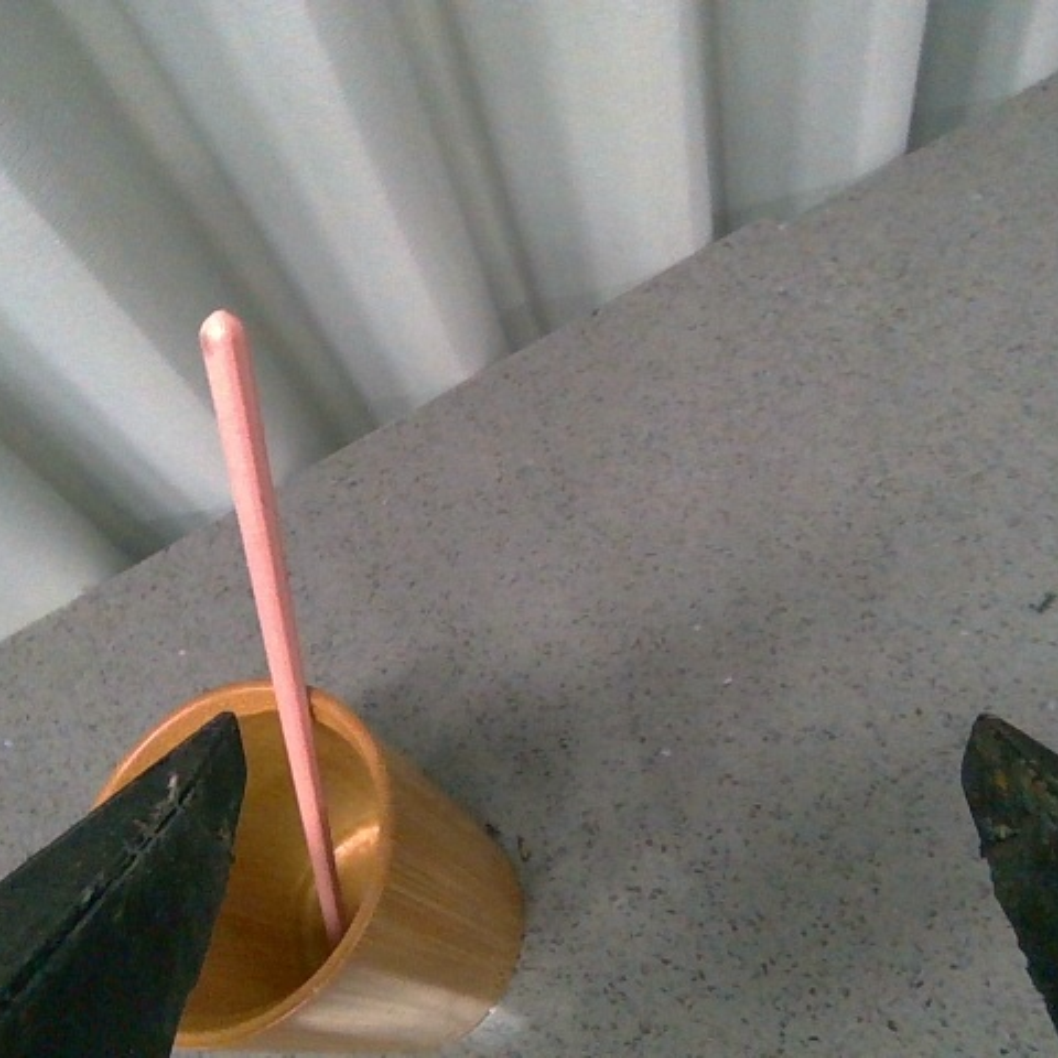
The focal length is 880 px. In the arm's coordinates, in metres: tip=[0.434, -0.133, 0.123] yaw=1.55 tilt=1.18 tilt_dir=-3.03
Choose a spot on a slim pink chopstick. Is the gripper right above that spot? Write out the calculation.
Slim pink chopstick: at (225, 340)
Where the gripper would land: (741, 1014)
Gap right in the image ≈ -0.066 m
Gap up in the image ≈ 0.087 m
Image right, in the arm's axes = (cos(yaw), sin(yaw)) = (cos(1.55), sin(1.55)) = (0.021, 1.000)
Image up, in the arm's axes = (-sin(yaw), cos(yaw)) = (-1.000, 0.021)
Move = gap right × image right + gap up × image up = -0.066 × (0.021, 1.000) + 0.087 × (-1.000, 0.021) = (-0.088, -0.064) m
New position = tip + move = (0.434, -0.133) + (-0.088, -0.064) = (0.346, -0.197) m
Distance to move = √((-0.088)² + (-0.064)²) = 0.109 m
Lined up (within 0.02 m)? 0.109 ≥ 0.02, so no
